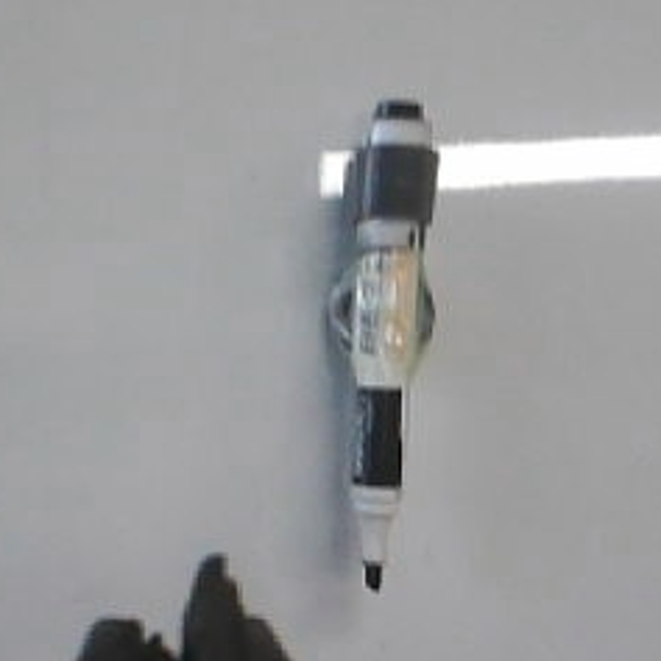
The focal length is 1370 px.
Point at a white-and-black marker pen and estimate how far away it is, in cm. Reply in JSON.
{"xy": [391, 174], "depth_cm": 38.1}
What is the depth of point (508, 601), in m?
0.409
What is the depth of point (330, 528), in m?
0.409
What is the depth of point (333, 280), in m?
0.403
